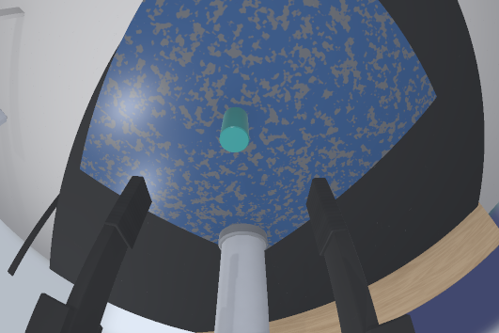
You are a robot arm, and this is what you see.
Q: How far is the cylinder at (235,130) beyond where the jaws currently end, along the gripper axis, in inches?
A: 3.6
Q: From the TCP, which is closer: pixel (183,111) or pixel (294,160)?
A: pixel (183,111)
Q: How much further along its pointing direction must the tool tip go to reach the level of pixel (396,113), in inches?
A: 5.8
Q: In which direction and by how much should the end effector translate sideways to align with pixel (396,113), in inches?
A: 8.9 to the right
